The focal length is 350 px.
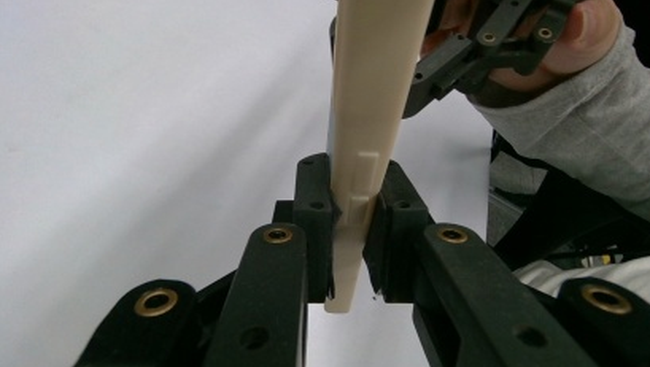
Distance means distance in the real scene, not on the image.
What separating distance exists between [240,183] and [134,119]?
98 mm

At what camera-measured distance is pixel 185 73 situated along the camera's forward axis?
0.316 metres

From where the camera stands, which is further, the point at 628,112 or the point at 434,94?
the point at 628,112

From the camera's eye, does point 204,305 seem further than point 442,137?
No

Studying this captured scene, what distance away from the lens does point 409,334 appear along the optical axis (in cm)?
24.5

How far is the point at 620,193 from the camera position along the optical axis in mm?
316

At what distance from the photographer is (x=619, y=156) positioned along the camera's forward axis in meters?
0.284

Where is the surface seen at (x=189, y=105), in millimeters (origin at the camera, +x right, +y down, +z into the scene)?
(-116, -67, 296)

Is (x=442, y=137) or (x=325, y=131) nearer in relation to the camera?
(x=325, y=131)

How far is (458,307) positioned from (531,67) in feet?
0.484

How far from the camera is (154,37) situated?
1.080 feet

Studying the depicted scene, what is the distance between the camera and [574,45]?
0.575 feet

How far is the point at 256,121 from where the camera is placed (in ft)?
1.023

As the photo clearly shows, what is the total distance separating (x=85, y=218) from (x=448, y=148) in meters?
0.342

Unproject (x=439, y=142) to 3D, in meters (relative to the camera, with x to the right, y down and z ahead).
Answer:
(0.128, -0.046, 0.387)

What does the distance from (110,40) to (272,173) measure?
0.194m

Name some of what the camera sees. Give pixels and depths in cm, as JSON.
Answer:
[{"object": "white sheet", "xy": [131, 137], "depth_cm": 26.0}, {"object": "beige phone case", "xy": [369, 137], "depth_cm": 7.6}]

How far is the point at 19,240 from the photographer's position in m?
0.198
